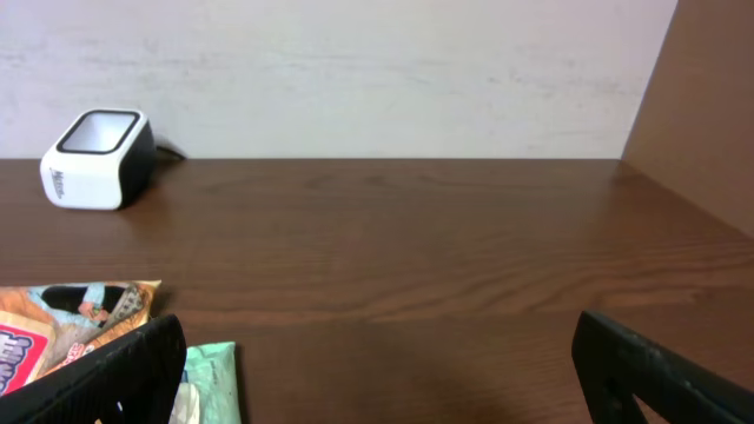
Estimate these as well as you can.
1. Along the approach axis only, how far from the fingertips to the candy bar wrapper at <61, 318> (millimetres)? No need to be exact. Spell it out.
one hundred twenty-eight millimetres
2. hmm, the candy bar wrapper at <61, 318>... left of my hand or right?
left
